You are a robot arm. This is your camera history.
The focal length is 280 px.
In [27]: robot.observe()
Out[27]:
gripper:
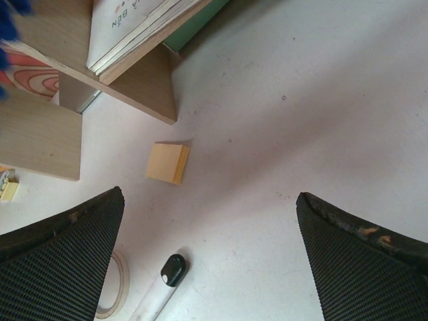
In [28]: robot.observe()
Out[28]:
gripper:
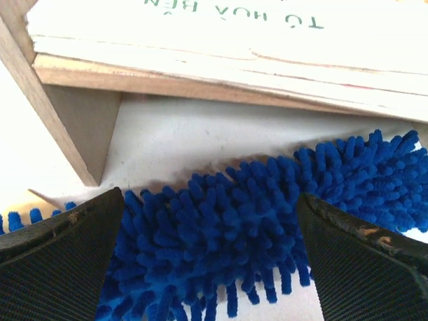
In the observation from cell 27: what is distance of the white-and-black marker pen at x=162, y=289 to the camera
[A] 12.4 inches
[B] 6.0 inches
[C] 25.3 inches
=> A
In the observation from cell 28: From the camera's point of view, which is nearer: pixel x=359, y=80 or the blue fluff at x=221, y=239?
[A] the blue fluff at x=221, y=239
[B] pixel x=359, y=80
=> B
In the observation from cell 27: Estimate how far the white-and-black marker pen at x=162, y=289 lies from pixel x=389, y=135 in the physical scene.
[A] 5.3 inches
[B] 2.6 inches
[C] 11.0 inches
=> C
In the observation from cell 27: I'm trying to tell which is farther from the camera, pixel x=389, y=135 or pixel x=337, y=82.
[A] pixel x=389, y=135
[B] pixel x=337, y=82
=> B
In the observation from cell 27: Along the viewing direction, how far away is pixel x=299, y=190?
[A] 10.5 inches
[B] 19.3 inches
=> A
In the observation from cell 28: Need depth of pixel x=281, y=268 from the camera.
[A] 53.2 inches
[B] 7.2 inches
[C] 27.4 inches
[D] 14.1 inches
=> B
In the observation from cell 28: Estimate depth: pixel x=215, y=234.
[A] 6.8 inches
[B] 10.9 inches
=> A
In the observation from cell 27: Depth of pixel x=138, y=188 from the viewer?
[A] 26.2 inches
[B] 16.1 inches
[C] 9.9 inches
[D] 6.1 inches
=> B
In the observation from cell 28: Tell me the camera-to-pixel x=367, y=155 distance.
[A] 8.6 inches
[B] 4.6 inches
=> A
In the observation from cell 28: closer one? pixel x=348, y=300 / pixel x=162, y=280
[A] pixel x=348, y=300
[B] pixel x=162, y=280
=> A
